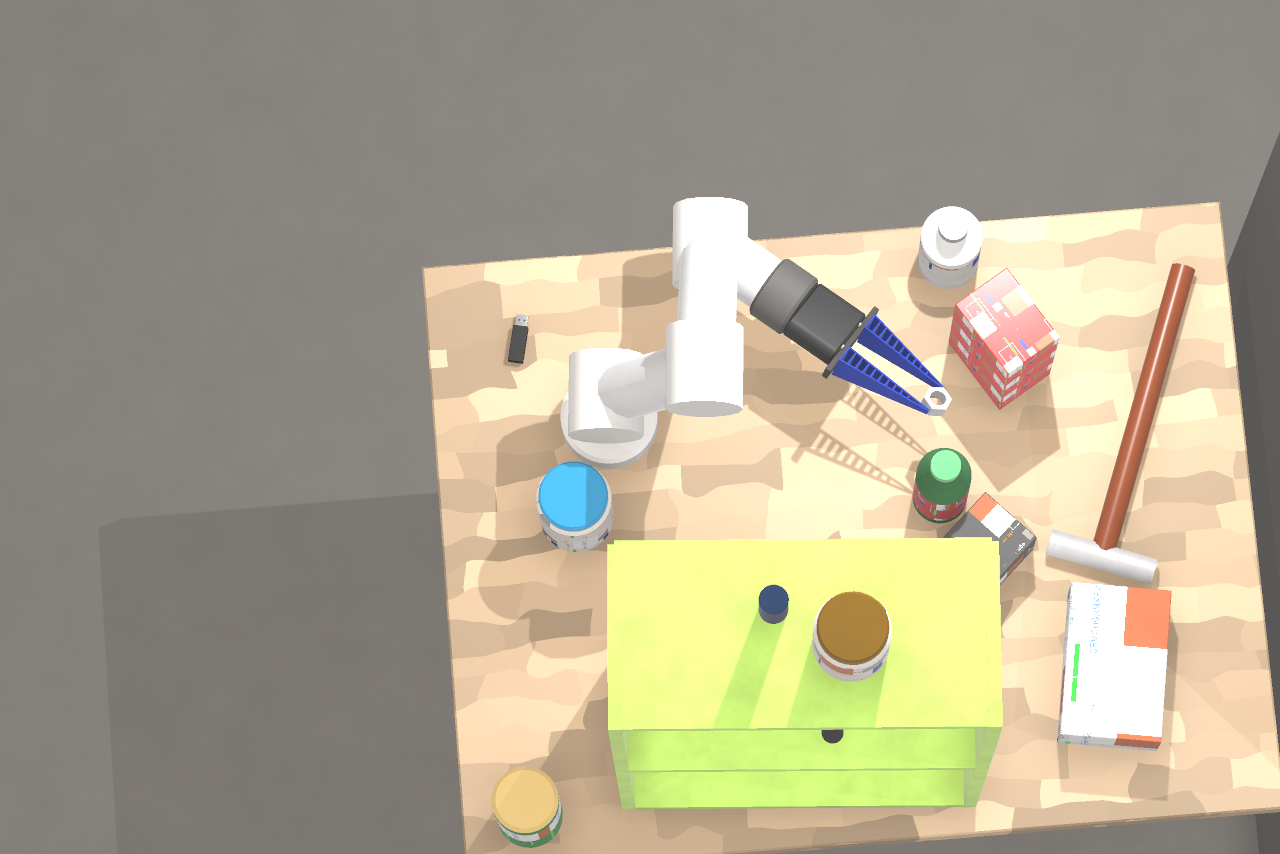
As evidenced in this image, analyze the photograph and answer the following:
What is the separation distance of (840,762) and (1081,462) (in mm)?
510

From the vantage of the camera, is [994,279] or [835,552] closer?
[835,552]

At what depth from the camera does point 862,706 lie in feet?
14.789

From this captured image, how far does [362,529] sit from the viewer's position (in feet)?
18.814

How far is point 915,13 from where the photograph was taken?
19.191 ft

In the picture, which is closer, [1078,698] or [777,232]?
[1078,698]

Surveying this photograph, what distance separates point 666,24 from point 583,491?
1022mm

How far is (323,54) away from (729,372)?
118.2 centimetres

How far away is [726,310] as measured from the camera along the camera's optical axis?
4906mm

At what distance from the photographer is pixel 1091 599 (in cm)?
500.7

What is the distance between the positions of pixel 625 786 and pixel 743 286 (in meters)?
0.522

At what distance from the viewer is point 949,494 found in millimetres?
4968

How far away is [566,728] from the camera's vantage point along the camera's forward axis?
505.1 cm

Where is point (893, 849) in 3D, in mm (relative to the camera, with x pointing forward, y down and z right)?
(5645, 476, 286)

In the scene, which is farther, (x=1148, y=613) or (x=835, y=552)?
(x=1148, y=613)

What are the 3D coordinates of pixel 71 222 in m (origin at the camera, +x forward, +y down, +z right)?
(5.818, -0.238, -0.661)

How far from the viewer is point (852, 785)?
502.0cm
